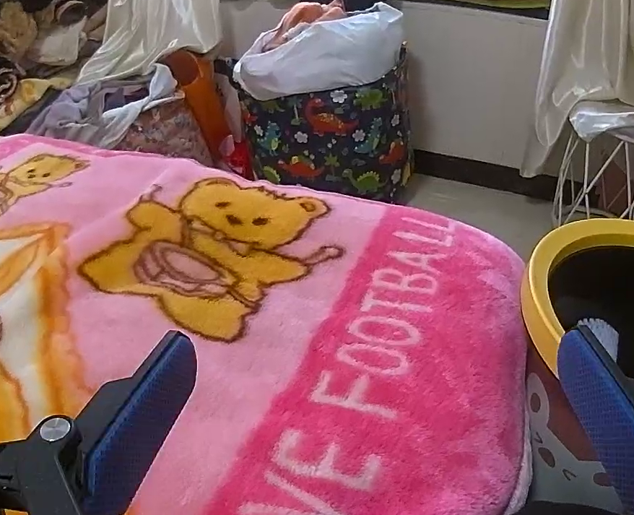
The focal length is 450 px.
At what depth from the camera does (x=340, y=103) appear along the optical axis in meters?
1.129

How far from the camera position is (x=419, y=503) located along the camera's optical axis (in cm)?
20.1

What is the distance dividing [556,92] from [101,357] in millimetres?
1325

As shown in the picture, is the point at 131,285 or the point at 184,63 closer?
the point at 131,285

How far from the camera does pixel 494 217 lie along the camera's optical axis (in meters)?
1.381

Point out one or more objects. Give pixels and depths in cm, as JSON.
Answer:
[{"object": "pink bear blanket", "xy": [199, 306], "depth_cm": 32.7}]

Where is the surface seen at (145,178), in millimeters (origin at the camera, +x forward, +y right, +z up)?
(479, -198, 86)

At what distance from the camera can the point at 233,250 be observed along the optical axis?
0.387 m

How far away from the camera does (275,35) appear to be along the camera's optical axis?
47.12 inches

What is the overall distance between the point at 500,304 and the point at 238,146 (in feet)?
5.091

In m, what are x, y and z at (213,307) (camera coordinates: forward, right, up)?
(0.327, -0.078, -0.038)

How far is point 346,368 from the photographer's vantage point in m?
0.277

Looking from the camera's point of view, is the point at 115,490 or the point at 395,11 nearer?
the point at 115,490

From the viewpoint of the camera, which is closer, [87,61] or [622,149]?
[622,149]

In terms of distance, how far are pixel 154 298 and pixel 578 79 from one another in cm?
130.9

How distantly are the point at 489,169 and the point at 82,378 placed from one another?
1.519 metres

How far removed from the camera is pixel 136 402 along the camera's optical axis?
0.273 feet

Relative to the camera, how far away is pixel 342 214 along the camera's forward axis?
426 mm
